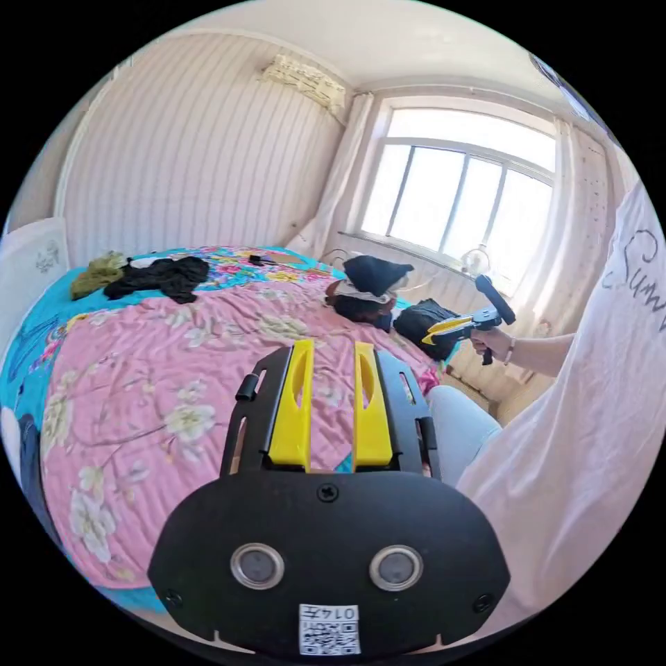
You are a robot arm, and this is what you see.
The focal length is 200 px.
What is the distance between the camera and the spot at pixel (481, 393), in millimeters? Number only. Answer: 1607
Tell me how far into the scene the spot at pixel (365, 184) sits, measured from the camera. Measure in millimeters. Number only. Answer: 1905
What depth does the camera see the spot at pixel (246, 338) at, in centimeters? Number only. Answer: 55.2
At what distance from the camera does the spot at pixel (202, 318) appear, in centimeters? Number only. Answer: 56.8
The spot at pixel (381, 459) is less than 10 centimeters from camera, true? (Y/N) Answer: Y
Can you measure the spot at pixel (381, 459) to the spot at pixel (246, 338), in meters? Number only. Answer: 0.569
